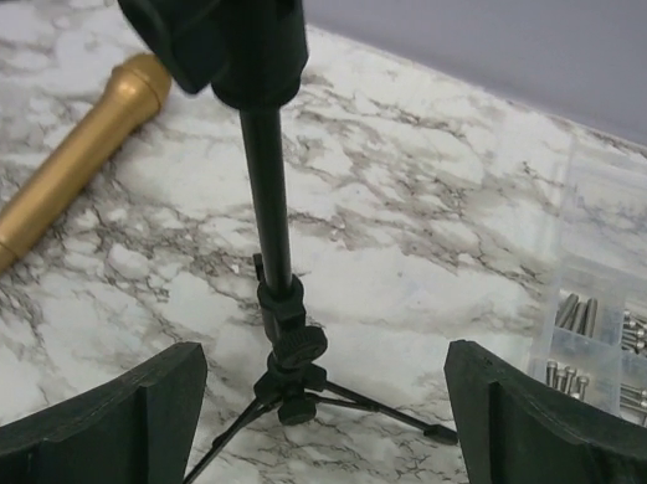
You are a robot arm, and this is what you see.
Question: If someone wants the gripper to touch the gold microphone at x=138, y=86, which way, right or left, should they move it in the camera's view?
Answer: Left.

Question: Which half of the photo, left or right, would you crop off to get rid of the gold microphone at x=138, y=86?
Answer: Left.

